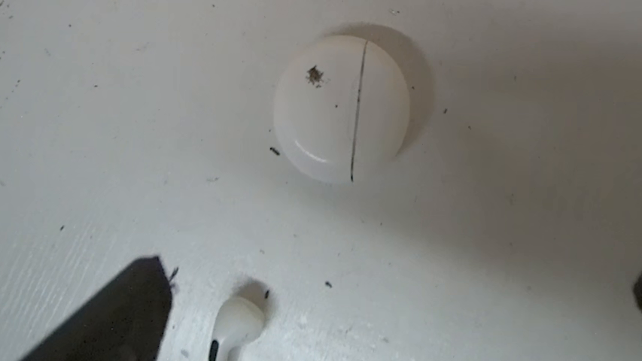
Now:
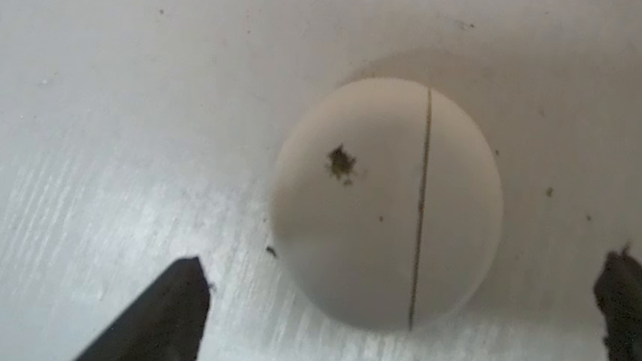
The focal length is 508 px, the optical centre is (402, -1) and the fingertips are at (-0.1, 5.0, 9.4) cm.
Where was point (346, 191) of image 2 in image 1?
[317, 90]
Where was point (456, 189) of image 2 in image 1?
[381, 94]
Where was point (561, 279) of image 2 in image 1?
[452, 165]
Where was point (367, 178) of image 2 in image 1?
[329, 83]
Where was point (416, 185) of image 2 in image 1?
[356, 87]
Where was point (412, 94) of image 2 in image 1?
[357, 41]
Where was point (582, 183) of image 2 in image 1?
[464, 105]
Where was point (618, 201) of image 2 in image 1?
[486, 116]
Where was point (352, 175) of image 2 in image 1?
[321, 82]
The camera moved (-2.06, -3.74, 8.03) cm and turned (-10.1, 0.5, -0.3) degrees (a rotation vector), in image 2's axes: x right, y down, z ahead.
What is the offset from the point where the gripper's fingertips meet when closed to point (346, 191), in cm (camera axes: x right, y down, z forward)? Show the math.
Match in image 1: (317, 90)
Lens distortion: small
Corrected for the turn = (317, 90) rotated by (10.1, -0.5, 0.3) degrees = (314, -1)
Shift in y = -1 - 191 = -192 px
Pixels from centre = -1 - (-1) = 0 px
Depth = (focal length · move down - pixels from centre · move ahead) / shift = (508 · (-3.74) - 0 · 8.03) / (-192) = (-1899.92 - 0) / (-192) = -1899.92 / (-192) = 9.9 cm
Right of the camera ≈ -1.1 cm
Down from the camera ≈ 3.5 cm
From the fingertips = (right, down, depth) - fingertips = (-1.1, 3.5, 9.9) - (-0.1, 5.0, 9.4) = (-1.0, -1.5, 0.5) cm
Between the fingers? maybe
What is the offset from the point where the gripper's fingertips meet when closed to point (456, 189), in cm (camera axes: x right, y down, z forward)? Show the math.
Match in image 1: (381, 94)
Lens distortion: small
Corrected for the turn = (381, 94) rotated by (10.1, -0.5, 0.3) degrees = (377, 3)
Shift in y = 3 - 189 = -186 px
Pixels from centre = 3 - (-1) = 4 px
Depth = (focal length · move down - pixels from centre · move ahead) / shift = (508 · (-3.74) - 4 · 8.03) / (-186) = (-1899.92 - 32.12) / (-186) = -1932.04 / (-186) = 10.4 cm
Right of the camera ≈ 1.1 cm
Down from the camera ≈ 3.6 cm
From the fingertips = (right, down, depth) - fingertips = (1.1, 3.6, 10.4) - (-0.1, 5.0, 9.4) = (1.2, -1.4, 1.0) cm
Between the fingers? maybe
